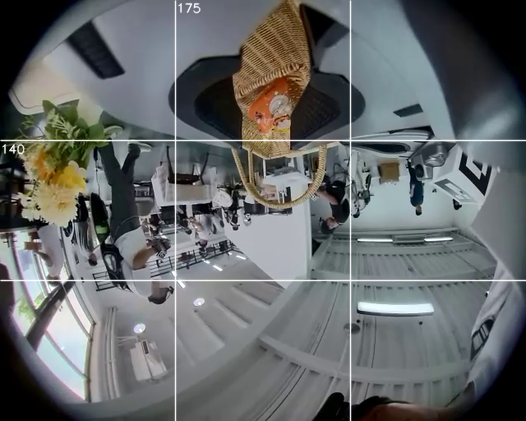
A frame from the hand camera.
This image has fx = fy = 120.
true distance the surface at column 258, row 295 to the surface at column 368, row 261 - 16.7 feet.
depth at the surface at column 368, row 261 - 8.8 feet.
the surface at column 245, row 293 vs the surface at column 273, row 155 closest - The surface at column 273, row 155.
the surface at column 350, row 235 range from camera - 13.1 feet.
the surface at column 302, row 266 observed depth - 7.4 feet.
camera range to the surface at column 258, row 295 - 17.9 feet.
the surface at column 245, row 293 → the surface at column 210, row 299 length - 5.9 feet.
